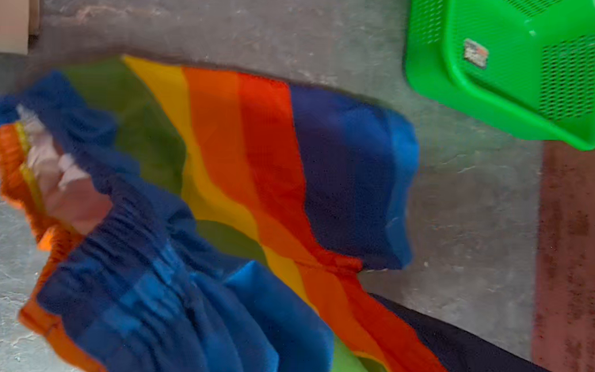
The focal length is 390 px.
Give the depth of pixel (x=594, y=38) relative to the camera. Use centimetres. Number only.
77.0
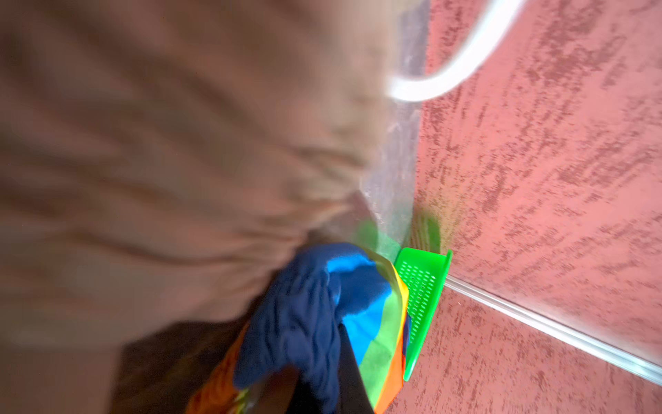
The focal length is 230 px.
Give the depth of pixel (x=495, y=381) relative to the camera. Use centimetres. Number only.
69.6
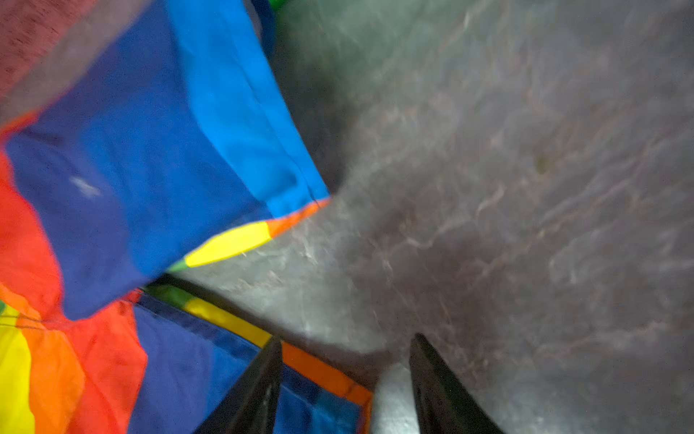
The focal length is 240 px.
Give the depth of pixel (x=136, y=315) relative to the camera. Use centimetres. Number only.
15.3
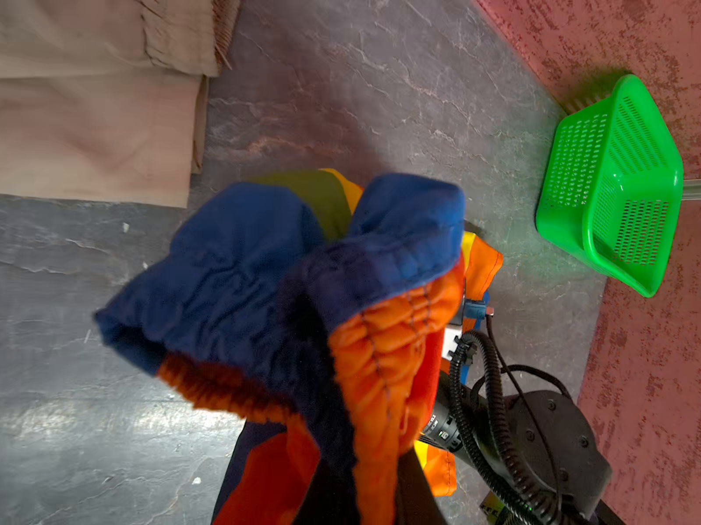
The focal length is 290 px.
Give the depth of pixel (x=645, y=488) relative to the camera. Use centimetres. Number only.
57.6
